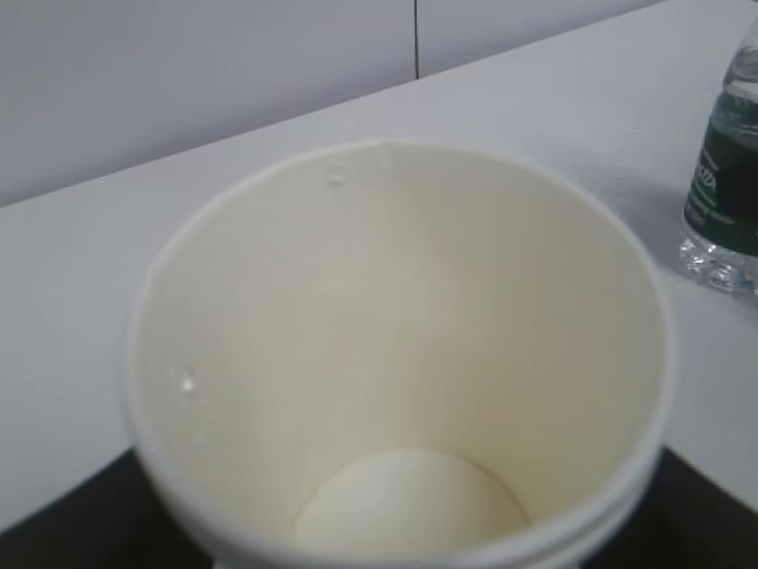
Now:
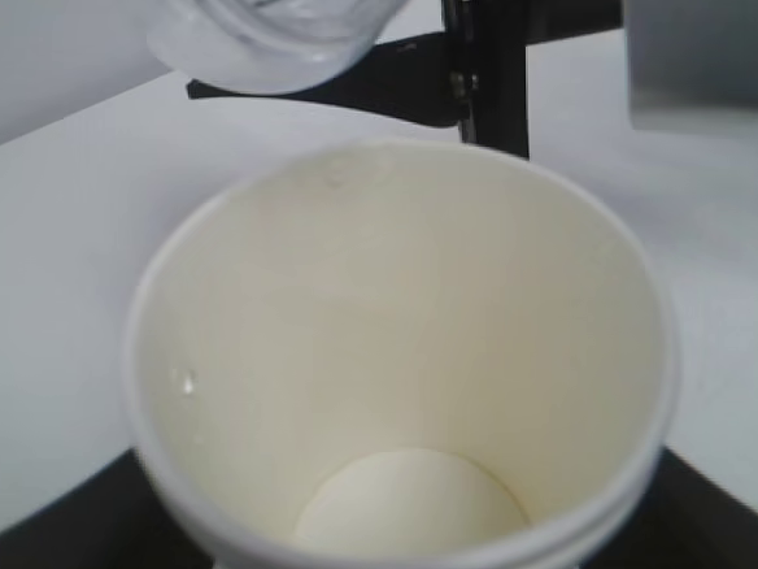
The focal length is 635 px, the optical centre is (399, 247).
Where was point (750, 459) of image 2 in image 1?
out of view
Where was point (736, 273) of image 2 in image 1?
out of view
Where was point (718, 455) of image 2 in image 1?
out of view
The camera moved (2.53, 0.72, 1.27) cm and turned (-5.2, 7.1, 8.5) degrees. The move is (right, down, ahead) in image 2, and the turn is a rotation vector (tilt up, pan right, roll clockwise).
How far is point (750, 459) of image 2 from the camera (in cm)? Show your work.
In image 1: out of view, so can't triangulate
Depth by eye ≈ 20.5 cm
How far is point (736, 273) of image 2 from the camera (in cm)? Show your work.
In image 1: out of view, so can't triangulate
Depth by eye ≈ 26.9 cm
